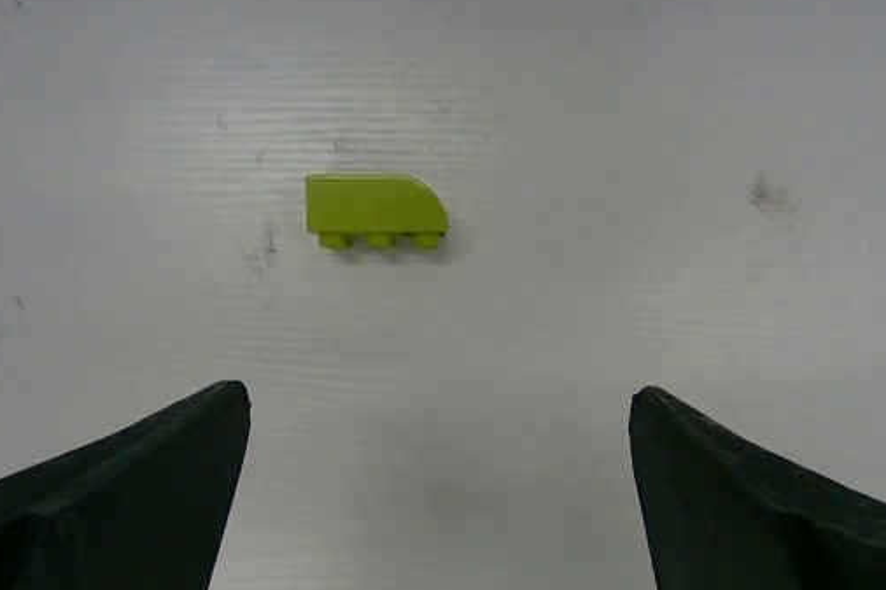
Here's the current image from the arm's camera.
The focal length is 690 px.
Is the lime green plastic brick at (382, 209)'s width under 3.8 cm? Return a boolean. true
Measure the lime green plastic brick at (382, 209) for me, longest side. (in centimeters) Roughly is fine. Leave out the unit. 5
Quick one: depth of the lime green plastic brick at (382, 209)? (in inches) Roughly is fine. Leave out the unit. 9
